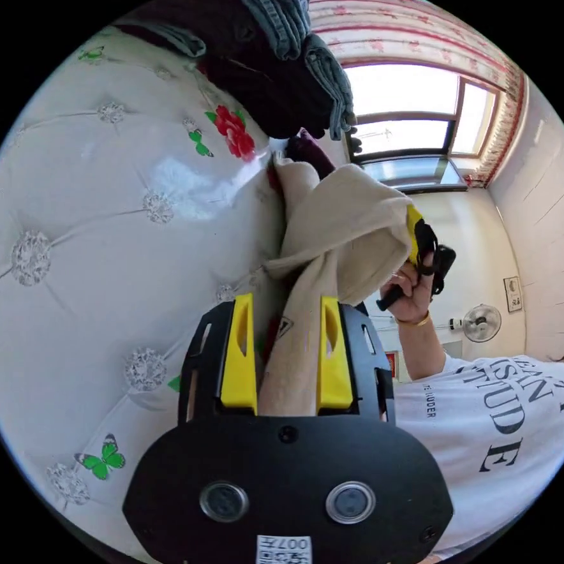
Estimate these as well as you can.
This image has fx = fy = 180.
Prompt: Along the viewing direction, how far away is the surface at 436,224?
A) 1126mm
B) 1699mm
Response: B

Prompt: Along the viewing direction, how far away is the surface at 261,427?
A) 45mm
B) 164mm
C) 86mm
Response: A

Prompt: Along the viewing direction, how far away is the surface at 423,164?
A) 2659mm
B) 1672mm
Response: B

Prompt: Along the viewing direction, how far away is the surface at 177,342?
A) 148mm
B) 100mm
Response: A

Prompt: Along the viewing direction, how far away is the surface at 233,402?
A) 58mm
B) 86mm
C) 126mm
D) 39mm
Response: A

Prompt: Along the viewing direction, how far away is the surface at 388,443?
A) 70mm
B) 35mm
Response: B

